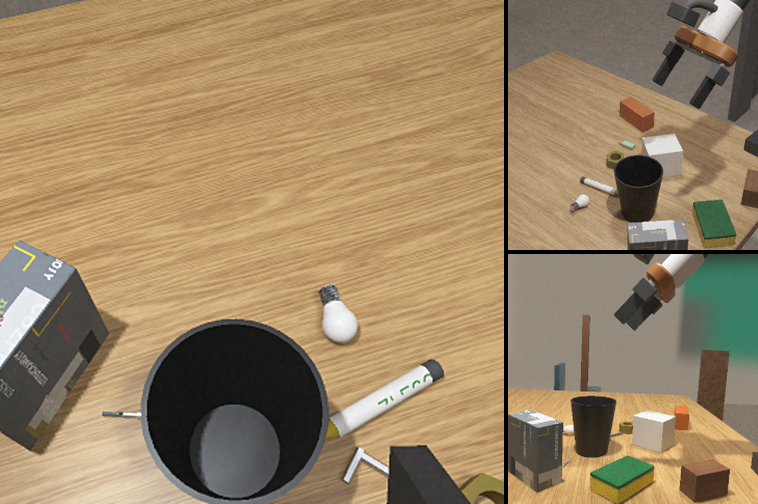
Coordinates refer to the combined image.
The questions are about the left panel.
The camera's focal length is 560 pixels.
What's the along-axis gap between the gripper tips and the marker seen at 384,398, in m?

around 0.24 m

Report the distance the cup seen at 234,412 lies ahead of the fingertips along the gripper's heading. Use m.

around 0.25 m

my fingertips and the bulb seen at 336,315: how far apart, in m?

around 0.29 m

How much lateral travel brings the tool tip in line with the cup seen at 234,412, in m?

0.03 m right

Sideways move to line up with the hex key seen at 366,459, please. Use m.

0.11 m right

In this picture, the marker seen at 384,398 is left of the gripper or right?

right

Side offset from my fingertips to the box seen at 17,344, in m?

0.09 m left

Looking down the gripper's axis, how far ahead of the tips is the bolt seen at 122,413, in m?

around 0.25 m

